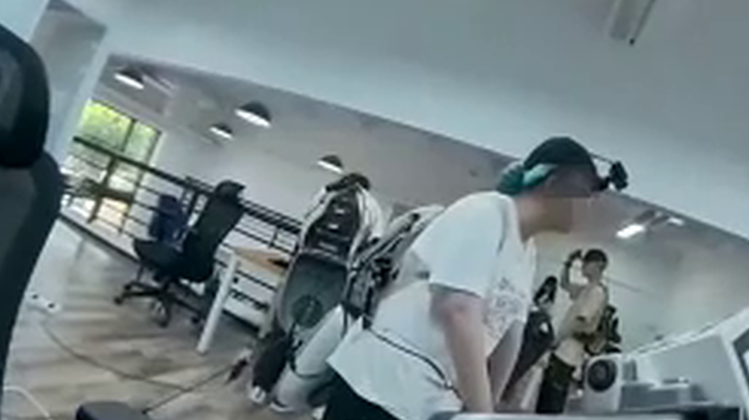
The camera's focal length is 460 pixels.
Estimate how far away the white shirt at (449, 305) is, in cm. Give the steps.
Actual size ≈ 60.3 cm
Opposite edges: (378, 407), (513, 216)
Size in pixels = √((513 − 378)² + (407 − 216)²) = 234 px
Depth = focal length × actual size ÷ size in pixels = 460 × 60.3 ÷ 234 = 118.5 cm
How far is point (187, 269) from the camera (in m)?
3.40
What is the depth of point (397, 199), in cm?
429.9
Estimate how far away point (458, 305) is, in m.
1.08
